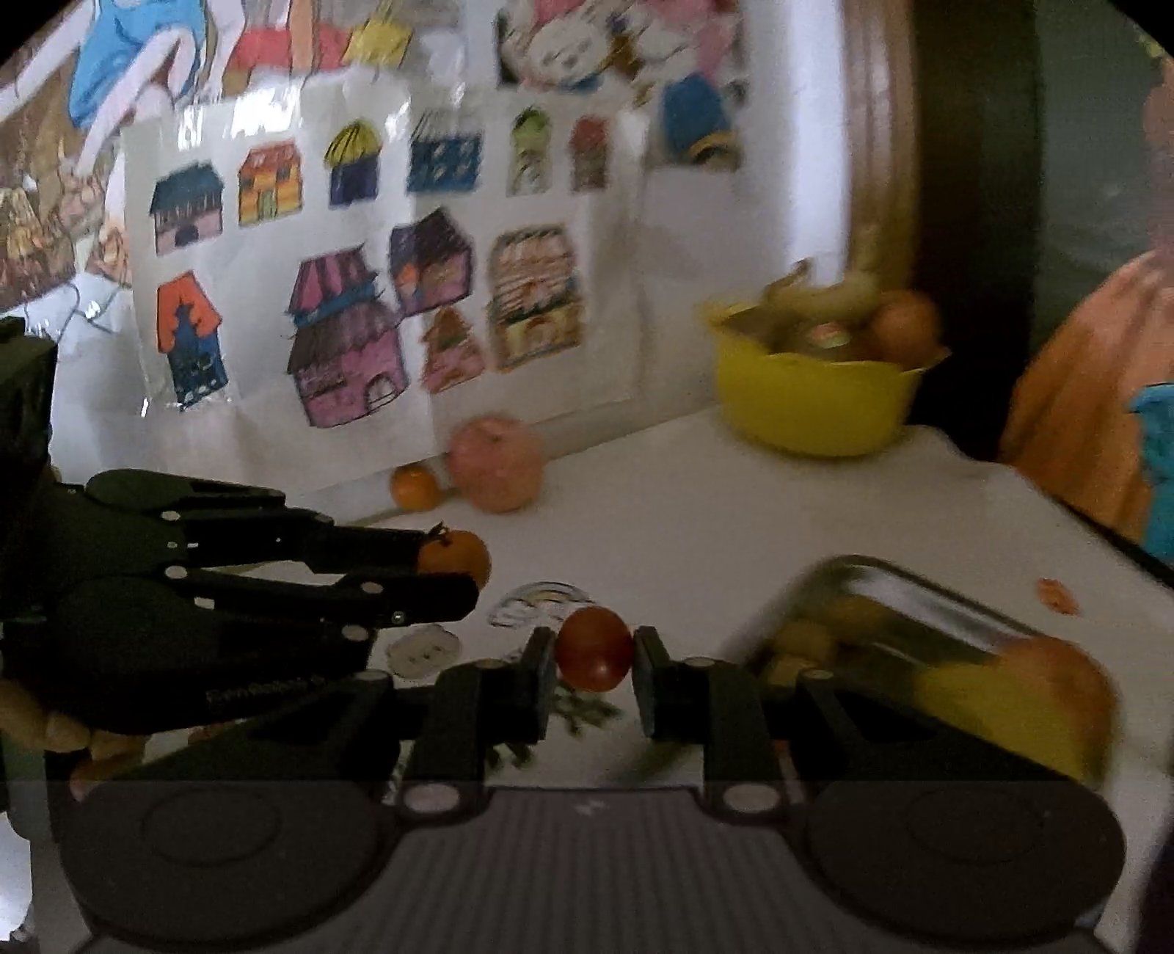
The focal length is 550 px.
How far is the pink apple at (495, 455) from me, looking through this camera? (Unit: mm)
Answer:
~350mm
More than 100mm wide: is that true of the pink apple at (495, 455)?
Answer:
No
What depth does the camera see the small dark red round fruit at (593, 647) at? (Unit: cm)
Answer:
~13.9cm
